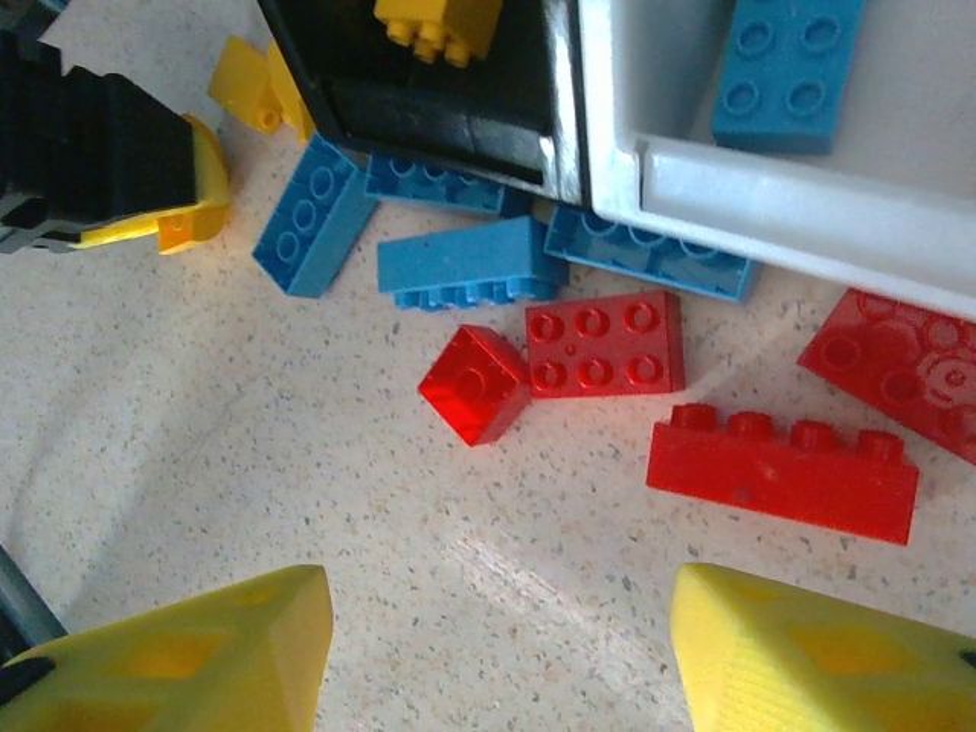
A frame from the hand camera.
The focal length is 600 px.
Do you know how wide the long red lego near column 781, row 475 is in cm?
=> My estimate is 2.5 cm.
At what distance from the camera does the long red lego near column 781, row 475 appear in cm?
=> The camera is 15.4 cm from the long red lego near column 781, row 475.
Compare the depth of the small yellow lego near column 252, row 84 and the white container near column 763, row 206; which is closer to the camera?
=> The white container, I think.
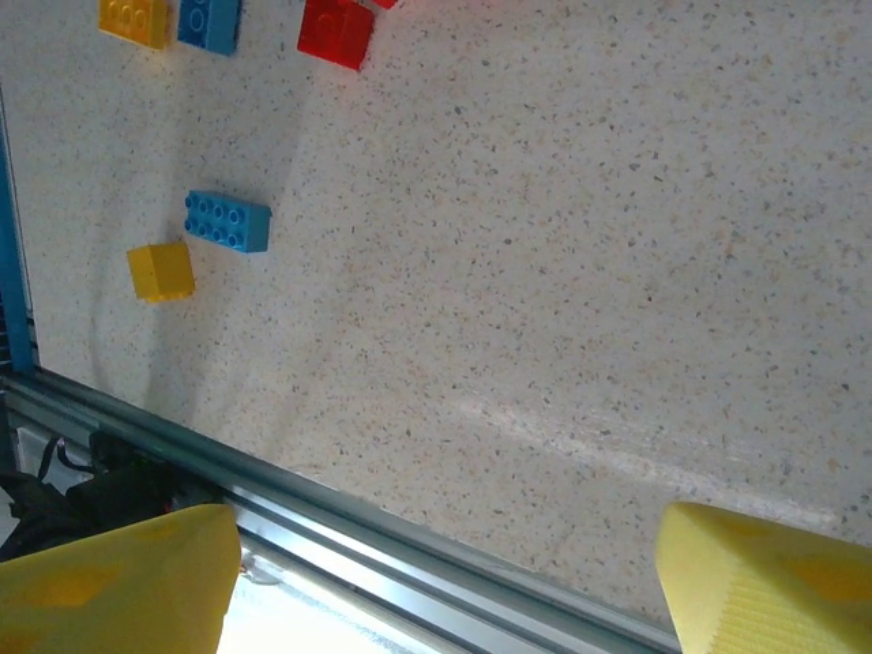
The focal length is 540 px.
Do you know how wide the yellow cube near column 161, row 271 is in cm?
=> My estimate is 4.4 cm.
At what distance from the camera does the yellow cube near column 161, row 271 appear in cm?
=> The camera is 40.2 cm from the yellow cube near column 161, row 271.
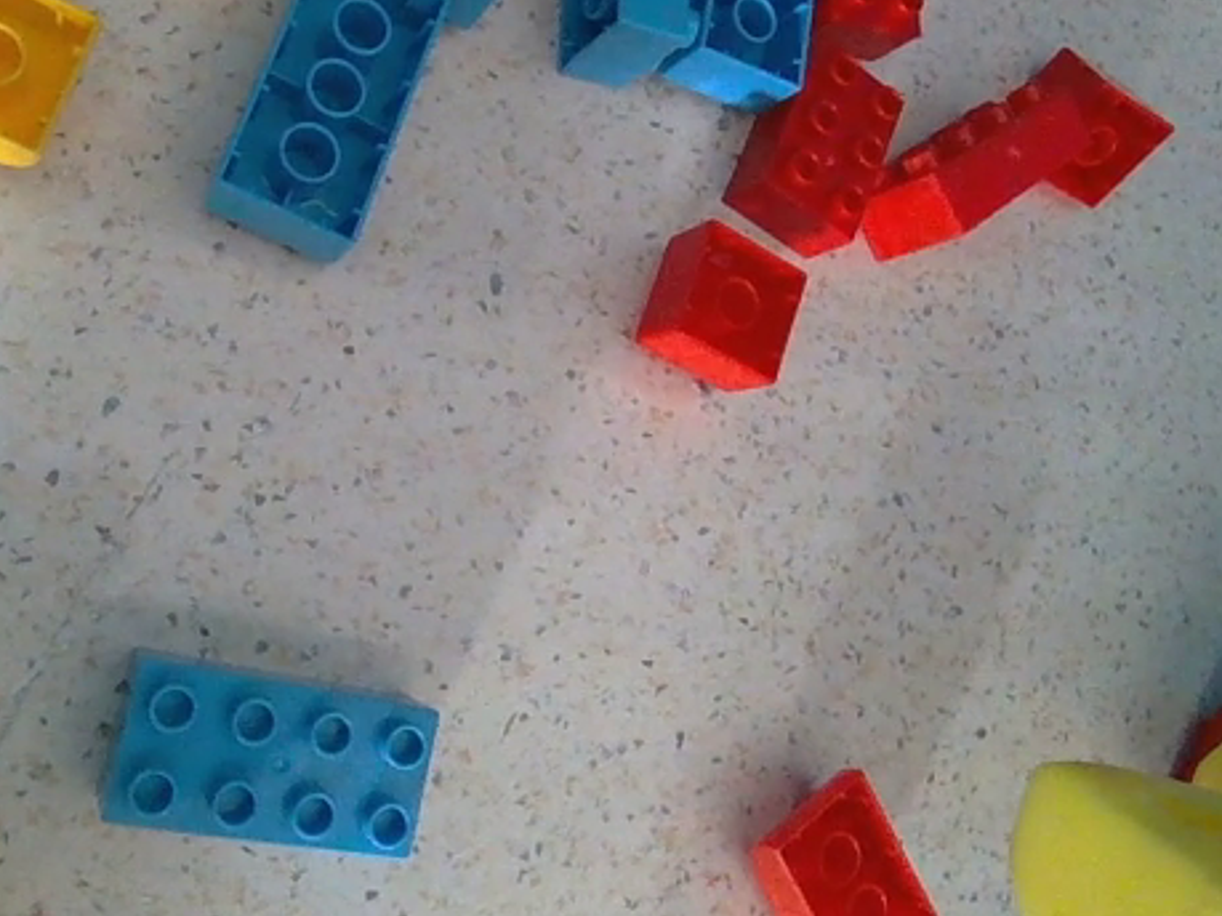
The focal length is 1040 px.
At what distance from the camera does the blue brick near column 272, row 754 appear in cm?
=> The camera is 20.8 cm from the blue brick near column 272, row 754.
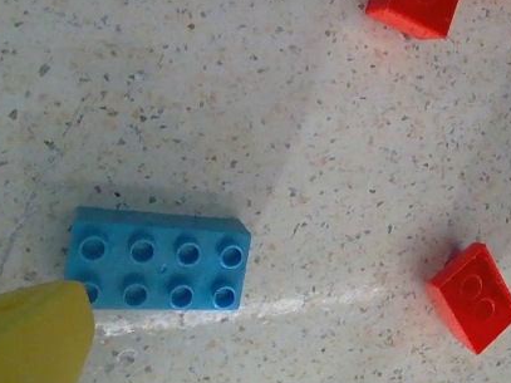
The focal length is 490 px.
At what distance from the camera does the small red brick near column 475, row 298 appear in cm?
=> The camera is 23.4 cm from the small red brick near column 475, row 298.
